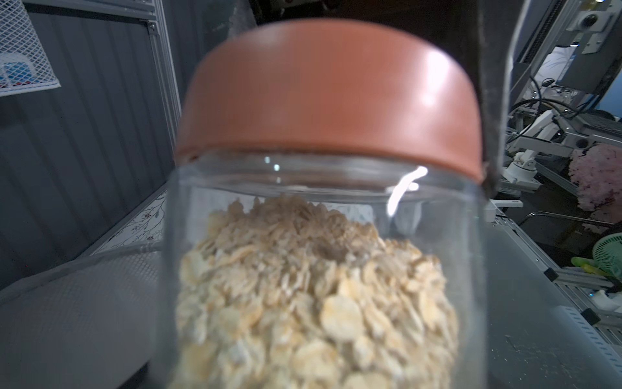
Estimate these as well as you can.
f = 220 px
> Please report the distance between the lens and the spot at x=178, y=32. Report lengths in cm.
~62.3 cm
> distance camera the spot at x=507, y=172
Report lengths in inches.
~45.4 in
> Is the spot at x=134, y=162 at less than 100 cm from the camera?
yes
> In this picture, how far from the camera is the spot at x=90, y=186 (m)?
~0.506 m
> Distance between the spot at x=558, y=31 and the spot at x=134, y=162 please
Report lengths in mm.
~1174 mm
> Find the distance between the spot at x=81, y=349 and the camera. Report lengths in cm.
~19.1 cm
